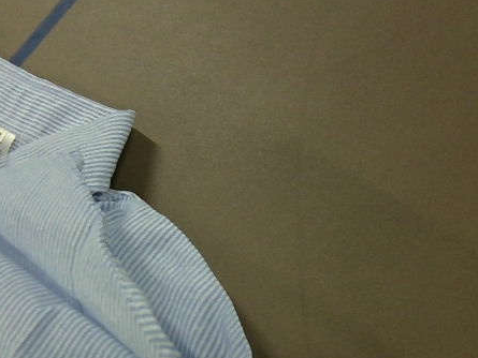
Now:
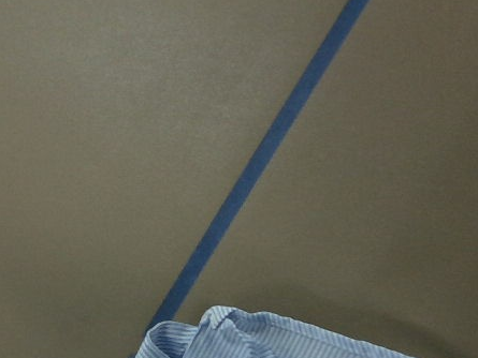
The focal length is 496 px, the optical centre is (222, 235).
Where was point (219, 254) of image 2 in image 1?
[60, 21]
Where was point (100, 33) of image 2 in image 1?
out of view
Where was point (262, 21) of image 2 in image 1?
out of view
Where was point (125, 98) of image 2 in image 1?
out of view
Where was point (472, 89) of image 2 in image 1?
out of view
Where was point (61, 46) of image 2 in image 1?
out of view
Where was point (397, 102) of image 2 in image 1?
out of view
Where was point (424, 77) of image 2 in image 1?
out of view
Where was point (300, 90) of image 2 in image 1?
out of view
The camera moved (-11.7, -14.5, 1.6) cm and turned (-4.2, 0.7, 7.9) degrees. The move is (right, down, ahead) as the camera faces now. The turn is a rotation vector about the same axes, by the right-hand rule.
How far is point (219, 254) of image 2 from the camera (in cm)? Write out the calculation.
In image 1: (60, 21)
Lens distortion: small
With the camera's turn undone = (60, 21) rotated by (4.2, -0.7, -7.9) degrees = (16, 2)
Parallax in y = 2 - 254 = -252 px
Pixels from centre = 2 - 235 = -233 px
Depth = (focal length * move down - pixels from centre * move ahead) / parallax = (496 * (-14.5) - (-233) * 1.6) / (-252) = (-7192 - (-372.8)) / (-252) = -6819.2 / (-252) = 27.1 cm
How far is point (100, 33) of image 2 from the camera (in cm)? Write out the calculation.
In image 1: out of view, so can't triangulate
Estimated depth ~ 31.6 cm
